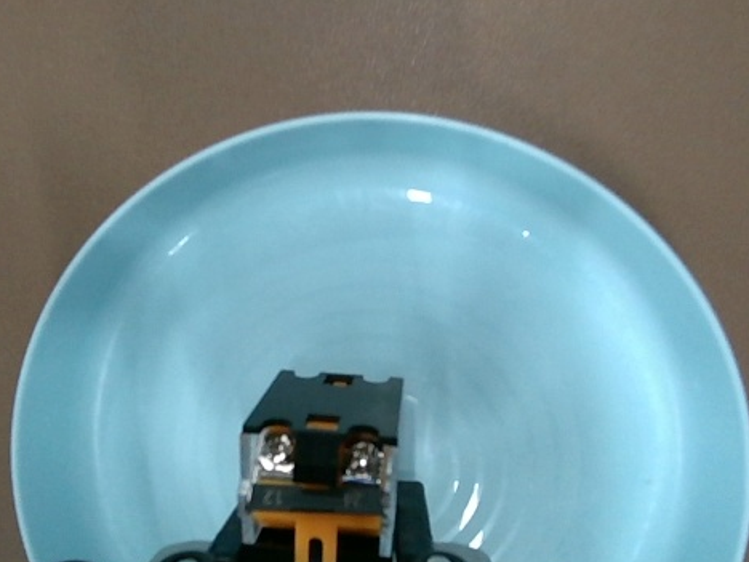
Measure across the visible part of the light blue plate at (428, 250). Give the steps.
True size ≈ 17.2 cm
Edge pixels: (41, 318), (746, 410)
Size in pixels = √((746 − 41)² + (410 − 318)²) = 711 px
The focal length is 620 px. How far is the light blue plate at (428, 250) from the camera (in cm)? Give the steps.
Depth = focal length × true size / size in pixels = 620 × 17.2 / 711 = 15.0 cm
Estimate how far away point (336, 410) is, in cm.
13.3
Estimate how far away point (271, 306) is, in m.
0.166
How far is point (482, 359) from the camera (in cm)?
16.5
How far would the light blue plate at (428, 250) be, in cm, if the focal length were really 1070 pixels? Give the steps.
Depth = focal length × true size / size in pixels = 1070 × 17.2 / 711 = 25.9 cm
